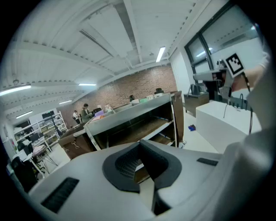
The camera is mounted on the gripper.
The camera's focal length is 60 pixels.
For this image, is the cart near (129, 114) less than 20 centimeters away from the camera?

no

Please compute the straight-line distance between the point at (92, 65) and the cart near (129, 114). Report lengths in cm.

277.9 centimeters

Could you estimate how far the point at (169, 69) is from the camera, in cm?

334.5 centimeters

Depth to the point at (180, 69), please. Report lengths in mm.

2557 millimeters

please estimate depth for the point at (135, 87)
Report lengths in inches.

149.4 inches

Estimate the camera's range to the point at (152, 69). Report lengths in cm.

343.2 centimeters

